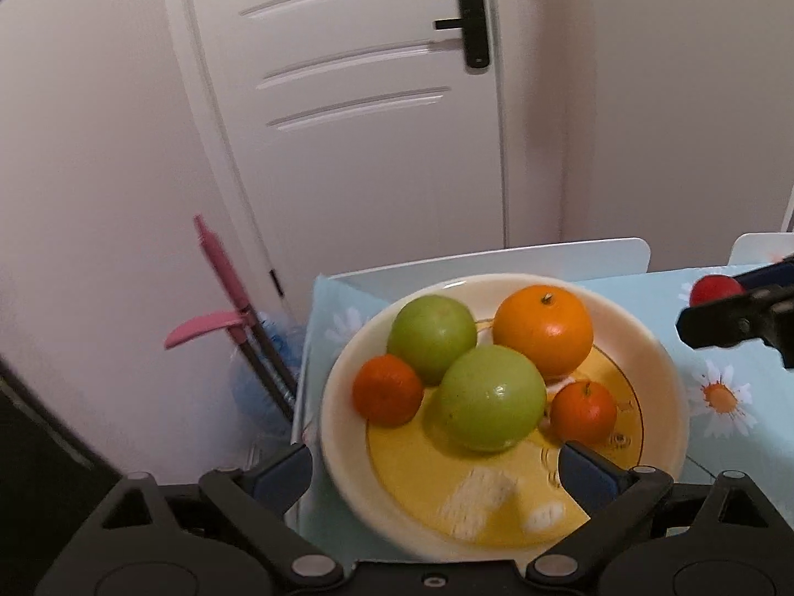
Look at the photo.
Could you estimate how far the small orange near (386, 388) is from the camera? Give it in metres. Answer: 0.225 metres.
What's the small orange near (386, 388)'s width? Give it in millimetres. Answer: 39 millimetres.
